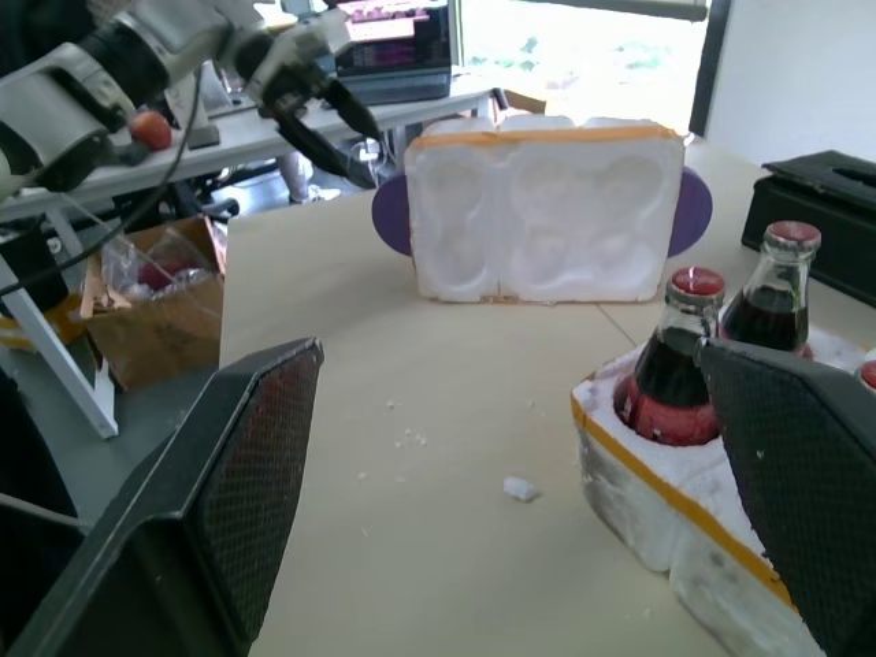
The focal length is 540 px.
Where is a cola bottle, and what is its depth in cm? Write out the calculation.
Pixel: (661, 400)
Edges: (664, 442), (671, 276)
Span in pixels = sqrt((671 - 664)**2 + (442 - 276)**2) = 166 px
Physical span ~ 9.4 cm
Distance = focal length * physical span / span in pixels = 540 * 9.4 / 166 = 30.6 cm
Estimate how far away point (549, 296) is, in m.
0.57
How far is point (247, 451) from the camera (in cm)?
6.7
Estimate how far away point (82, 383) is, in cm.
140.4
